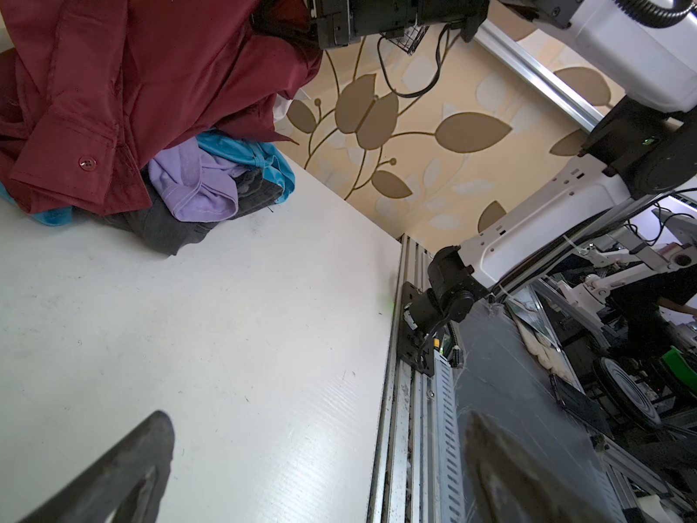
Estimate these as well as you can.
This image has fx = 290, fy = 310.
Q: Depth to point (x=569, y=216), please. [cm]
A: ~42.3 centimetres
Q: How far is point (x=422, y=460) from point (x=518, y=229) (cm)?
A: ~32.2 centimetres
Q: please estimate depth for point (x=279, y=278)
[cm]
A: ~43.6 centimetres
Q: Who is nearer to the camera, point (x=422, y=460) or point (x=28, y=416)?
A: point (x=28, y=416)
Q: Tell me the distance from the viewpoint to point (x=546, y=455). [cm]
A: ~54.2 centimetres
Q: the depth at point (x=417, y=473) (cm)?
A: ~36.4 centimetres
